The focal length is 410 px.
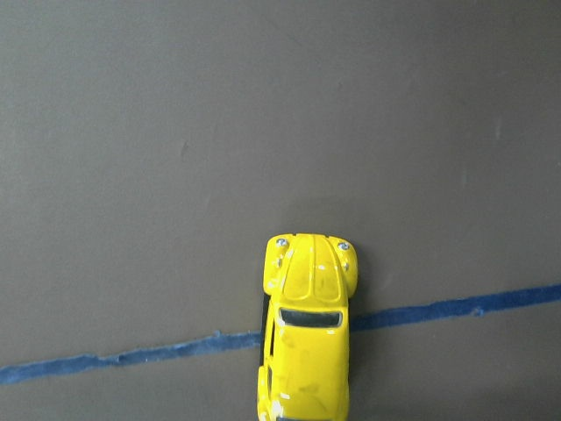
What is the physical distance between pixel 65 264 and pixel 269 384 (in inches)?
4.97

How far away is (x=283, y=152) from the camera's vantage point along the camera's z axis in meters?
0.222

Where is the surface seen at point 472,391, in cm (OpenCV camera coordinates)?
(10.6, 9.9, 22.5)

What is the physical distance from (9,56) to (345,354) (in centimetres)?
23.3

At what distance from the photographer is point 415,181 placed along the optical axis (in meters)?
0.224

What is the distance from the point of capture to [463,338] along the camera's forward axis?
0.225m

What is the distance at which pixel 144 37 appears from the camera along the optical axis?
220mm

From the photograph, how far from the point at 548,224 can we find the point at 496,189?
0.115ft

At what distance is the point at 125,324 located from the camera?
221 mm

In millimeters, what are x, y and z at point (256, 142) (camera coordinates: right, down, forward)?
(-13, -38, 222)

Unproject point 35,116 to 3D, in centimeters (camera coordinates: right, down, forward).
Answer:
(-13.2, -5.2, 21.9)

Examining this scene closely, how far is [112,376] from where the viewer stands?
221 mm

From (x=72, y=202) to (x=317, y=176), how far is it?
0.437ft

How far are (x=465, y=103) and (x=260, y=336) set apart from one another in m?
0.170

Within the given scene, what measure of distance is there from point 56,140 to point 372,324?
198 millimetres

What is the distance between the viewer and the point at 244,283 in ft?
0.729

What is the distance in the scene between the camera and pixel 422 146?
22.4 centimetres

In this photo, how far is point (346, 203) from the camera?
0.223m
